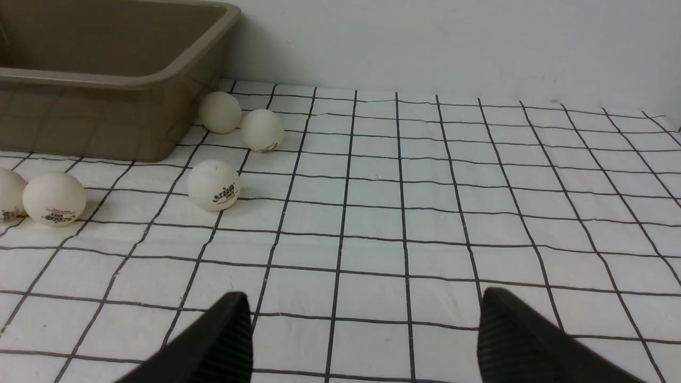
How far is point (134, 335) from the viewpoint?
0.950 ft

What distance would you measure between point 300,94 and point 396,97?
0.11 m

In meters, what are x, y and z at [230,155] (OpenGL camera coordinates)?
(-0.114, 0.043, -0.458)

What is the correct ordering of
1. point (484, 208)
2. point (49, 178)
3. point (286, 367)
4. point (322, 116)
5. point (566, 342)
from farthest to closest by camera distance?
1. point (322, 116)
2. point (484, 208)
3. point (49, 178)
4. point (286, 367)
5. point (566, 342)

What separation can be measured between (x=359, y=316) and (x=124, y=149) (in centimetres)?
26.7

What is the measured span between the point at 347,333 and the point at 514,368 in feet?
0.68

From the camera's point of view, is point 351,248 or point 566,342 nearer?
point 566,342

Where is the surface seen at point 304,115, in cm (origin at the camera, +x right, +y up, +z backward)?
(-5.1, 9.4, -53.1)

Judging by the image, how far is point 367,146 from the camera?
0.48 metres

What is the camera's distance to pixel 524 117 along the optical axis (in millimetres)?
543

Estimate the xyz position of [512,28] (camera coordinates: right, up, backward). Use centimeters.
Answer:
(17.7, 18.7, -52.9)

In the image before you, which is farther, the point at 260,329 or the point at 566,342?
the point at 260,329

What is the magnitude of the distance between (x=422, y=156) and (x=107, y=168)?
11.35 inches

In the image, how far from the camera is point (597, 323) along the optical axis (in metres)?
0.31

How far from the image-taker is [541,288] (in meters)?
0.33

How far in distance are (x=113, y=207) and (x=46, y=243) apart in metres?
0.06

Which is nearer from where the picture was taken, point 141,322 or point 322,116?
point 141,322

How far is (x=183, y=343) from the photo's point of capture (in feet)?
0.29

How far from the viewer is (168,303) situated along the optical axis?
31.0cm

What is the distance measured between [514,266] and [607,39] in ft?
1.07

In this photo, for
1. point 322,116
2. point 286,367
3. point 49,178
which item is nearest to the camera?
point 286,367

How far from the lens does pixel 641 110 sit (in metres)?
0.57

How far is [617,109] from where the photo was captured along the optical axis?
1.853 feet
